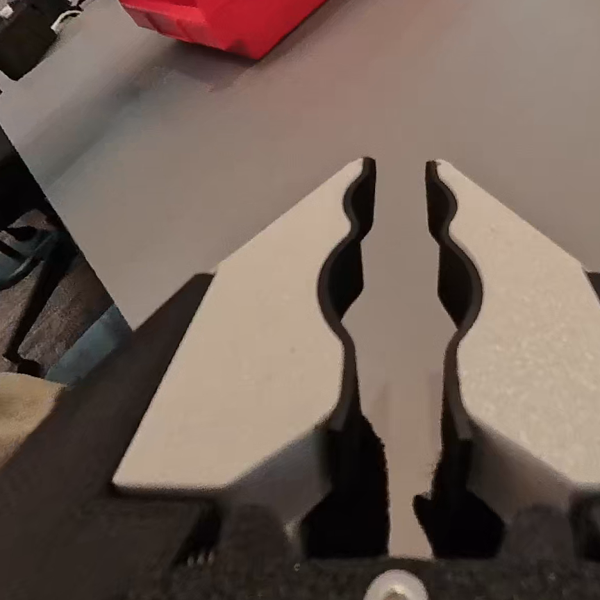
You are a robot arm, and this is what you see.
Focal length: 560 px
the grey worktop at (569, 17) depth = 10.9 inches
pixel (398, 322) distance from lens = 9.1 inches
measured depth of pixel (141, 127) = 19.3 inches
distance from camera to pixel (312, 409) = 3.0 inches
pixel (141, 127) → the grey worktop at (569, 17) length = 14.0 inches
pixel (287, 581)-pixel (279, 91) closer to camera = pixel (287, 581)
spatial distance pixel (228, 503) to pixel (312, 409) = 0.6 inches
